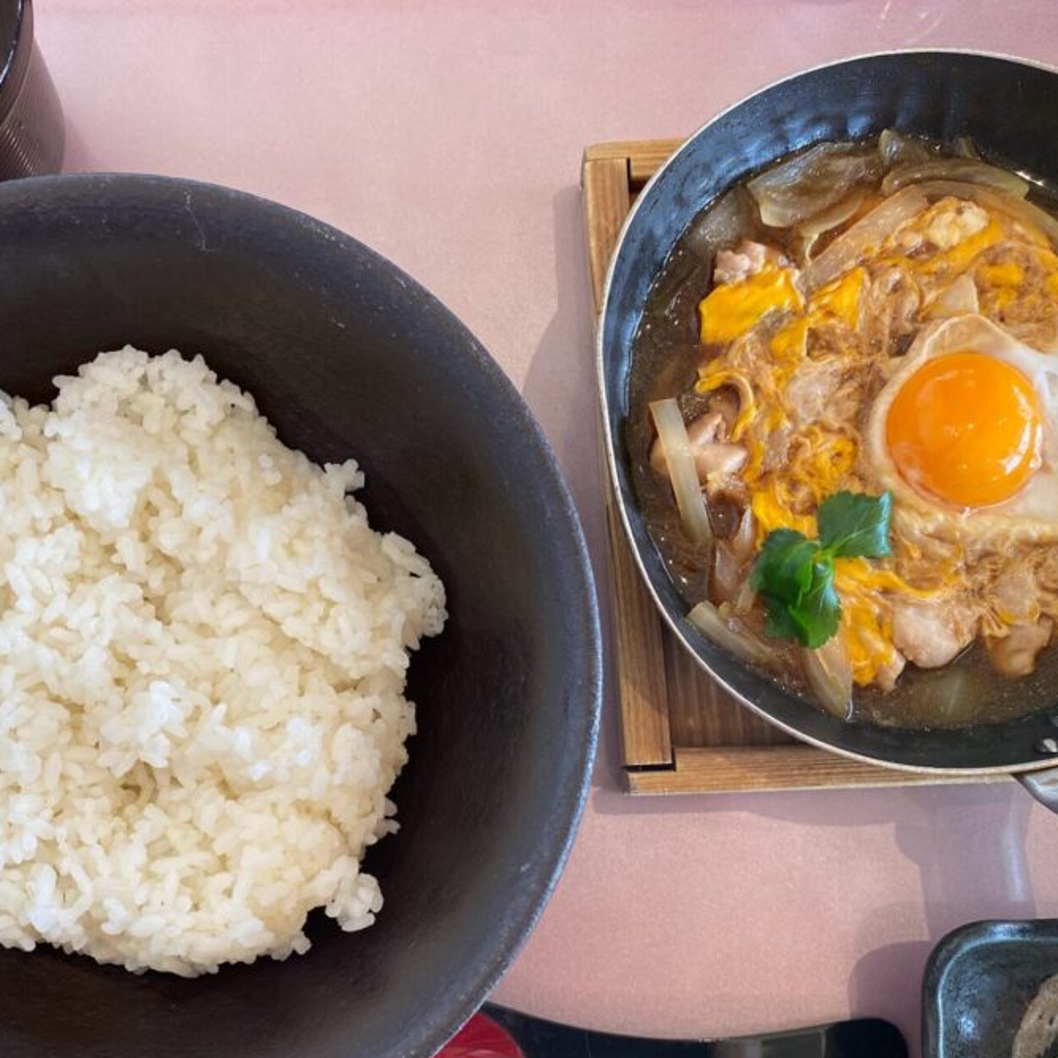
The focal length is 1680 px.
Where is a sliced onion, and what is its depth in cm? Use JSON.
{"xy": [1008, 209], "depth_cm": 42.8}
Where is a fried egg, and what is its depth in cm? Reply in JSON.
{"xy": [1006, 437], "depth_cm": 41.3}
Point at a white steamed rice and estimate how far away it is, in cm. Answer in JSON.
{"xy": [113, 664], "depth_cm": 34.8}
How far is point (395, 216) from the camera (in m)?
0.437
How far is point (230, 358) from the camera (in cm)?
36.0
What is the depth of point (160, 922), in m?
0.332
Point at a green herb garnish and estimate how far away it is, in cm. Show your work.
Pixel: (813, 564)
Edges: (767, 634), (886, 491)
Size in the image = sqrt((886 - 767)**2 + (634 - 491)**2) = 186 px
Actual size ~ 4.3 cm
Depth = focal length * actual size / size in the image = 1680 * 4.3 / 186 = 38.8 cm
